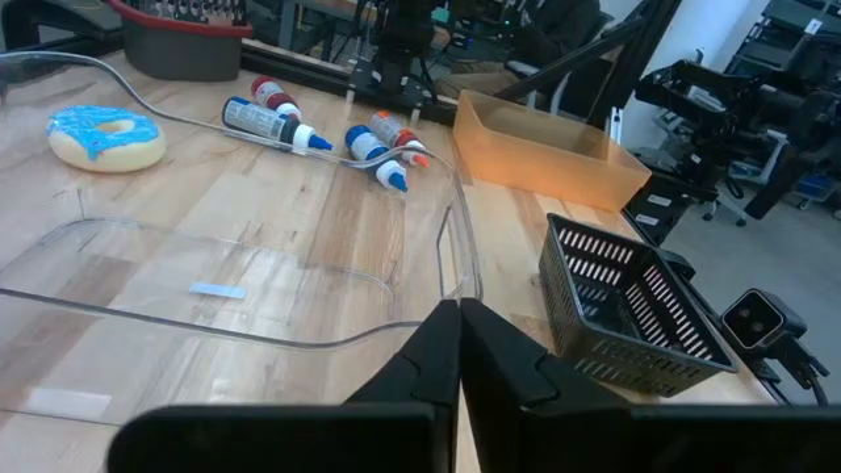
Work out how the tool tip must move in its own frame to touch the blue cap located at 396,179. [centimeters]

left by 4.1 cm, down by 3.9 cm, forward by 35.9 cm

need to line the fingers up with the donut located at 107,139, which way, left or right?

left

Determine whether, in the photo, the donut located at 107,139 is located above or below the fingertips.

above

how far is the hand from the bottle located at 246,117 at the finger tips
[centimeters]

about 43.3 cm

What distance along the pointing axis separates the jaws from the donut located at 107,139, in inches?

about 9.8 in

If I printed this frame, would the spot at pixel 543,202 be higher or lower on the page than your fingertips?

higher

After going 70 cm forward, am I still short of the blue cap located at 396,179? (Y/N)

N

